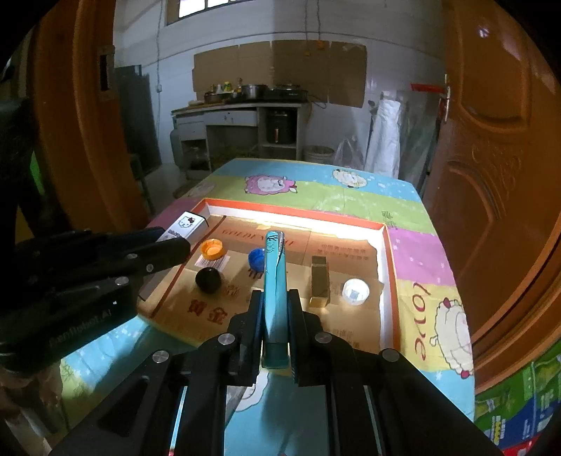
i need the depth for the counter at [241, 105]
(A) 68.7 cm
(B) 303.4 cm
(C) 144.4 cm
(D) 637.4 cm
C
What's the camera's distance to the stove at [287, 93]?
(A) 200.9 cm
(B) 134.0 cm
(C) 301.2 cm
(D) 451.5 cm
B
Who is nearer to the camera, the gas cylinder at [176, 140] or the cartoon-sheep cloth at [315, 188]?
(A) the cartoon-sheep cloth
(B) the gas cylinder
A
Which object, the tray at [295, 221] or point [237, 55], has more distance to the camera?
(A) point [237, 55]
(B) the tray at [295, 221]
A
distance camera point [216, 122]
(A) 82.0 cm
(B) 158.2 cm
B
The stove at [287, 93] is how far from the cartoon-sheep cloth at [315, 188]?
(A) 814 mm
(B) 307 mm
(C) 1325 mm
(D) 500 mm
C
